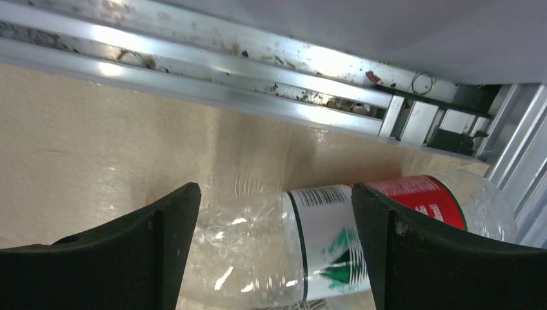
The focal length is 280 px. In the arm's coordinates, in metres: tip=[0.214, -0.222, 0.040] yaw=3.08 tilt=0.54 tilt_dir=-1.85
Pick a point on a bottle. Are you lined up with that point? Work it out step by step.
Bottle: pixel (276, 247)
Going straight down, the gripper lands at: (269, 164)
Gap right in the picture ≈ -0.001 m
Gap up in the picture ≈ -0.031 m
Picture right, in the arm's axes = (cos(yaw), sin(yaw)) = (cos(3.08), sin(3.08)) = (-0.998, 0.062)
Picture up, in the arm's axes = (-sin(yaw), cos(yaw)) = (-0.062, -0.998)
Move = gap right · picture right + gap up · picture up = -0.001 · (-0.998, 0.062) + (-0.031) · (-0.062, -0.998) = (0.003, 0.031) m
Target = tip + move = (0.214, -0.222) + (0.003, 0.031) = (0.217, -0.191) m
Length of the move = √(0.003² + 0.031²) = 0.031 m
Lined up (within 0.02 m)? 0.031 ≥ 0.02, so no
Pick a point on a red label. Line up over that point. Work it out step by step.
Red label: pixel (418, 192)
Going straight down, the gripper lands at: (269, 164)
Gap right in the picture ≈ 0.082 m
Gap up in the picture ≈ -0.006 m
Picture right, in the arm's axes = (cos(yaw), sin(yaw)) = (cos(3.08), sin(3.08)) = (-0.998, 0.062)
Picture up, in the arm's axes = (-sin(yaw), cos(yaw)) = (-0.062, -0.998)
Move = gap right · picture right + gap up · picture up = 0.082 · (-0.998, 0.062) + (-0.006) · (-0.062, -0.998) = (-0.081, 0.011) m
Target = tip + move = (0.214, -0.222) + (-0.081, 0.011) = (0.133, -0.211) m
Length of the move = √((-0.081)² + 0.011²) = 0.082 m
Lined up before moving (within 0.02 m)? 0.082 ≥ 0.02, so no
